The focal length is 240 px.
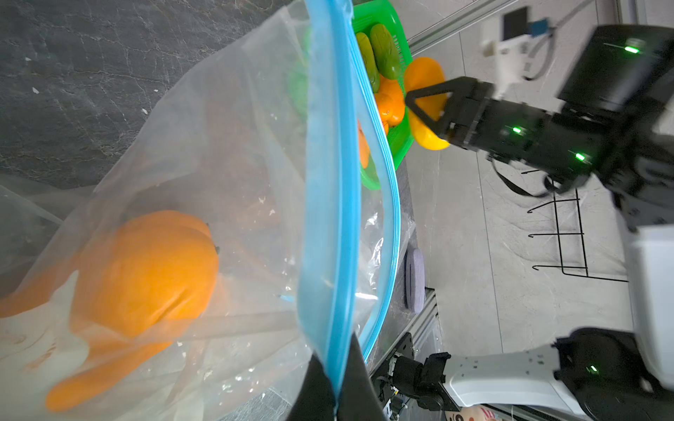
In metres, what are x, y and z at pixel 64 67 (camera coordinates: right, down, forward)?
(-0.246, -0.113, 0.213)

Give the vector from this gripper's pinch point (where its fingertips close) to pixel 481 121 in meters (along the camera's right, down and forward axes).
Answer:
(0.154, -0.130, 0.156)

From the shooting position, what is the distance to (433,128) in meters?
0.272

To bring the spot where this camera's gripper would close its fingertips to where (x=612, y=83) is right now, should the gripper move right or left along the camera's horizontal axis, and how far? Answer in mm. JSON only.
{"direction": "right", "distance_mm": 230}

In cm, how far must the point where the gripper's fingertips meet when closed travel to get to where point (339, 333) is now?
2.3

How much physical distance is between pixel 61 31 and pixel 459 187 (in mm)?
807

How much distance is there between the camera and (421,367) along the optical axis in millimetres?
504

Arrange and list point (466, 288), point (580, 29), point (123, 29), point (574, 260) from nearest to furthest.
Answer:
point (123, 29), point (580, 29), point (574, 260), point (466, 288)

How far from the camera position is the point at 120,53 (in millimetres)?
243

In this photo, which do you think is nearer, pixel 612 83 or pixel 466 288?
pixel 612 83

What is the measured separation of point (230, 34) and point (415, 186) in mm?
656

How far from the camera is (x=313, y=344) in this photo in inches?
3.13

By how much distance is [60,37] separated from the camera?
21.2 centimetres

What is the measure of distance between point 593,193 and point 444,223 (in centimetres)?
33.6

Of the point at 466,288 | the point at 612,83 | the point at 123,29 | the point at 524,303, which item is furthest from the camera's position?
the point at 466,288

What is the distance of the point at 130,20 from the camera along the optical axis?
0.825ft

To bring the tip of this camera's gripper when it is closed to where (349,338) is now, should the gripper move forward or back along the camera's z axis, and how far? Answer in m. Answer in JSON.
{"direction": "back", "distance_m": 0.022}

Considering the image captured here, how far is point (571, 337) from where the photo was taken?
0.323 metres

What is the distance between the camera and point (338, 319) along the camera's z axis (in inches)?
3.01

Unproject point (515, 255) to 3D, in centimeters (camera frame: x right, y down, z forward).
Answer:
(49.1, 14.0, 64.8)

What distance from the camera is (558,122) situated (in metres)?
0.227

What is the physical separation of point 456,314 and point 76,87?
3.125 feet

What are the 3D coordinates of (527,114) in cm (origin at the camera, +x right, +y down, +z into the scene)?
(19.3, -8.3, 23.9)

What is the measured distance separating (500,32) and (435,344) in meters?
0.799

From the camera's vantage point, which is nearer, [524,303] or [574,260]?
[574,260]

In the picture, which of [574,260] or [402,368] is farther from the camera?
[574,260]

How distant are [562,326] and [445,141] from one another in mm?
665
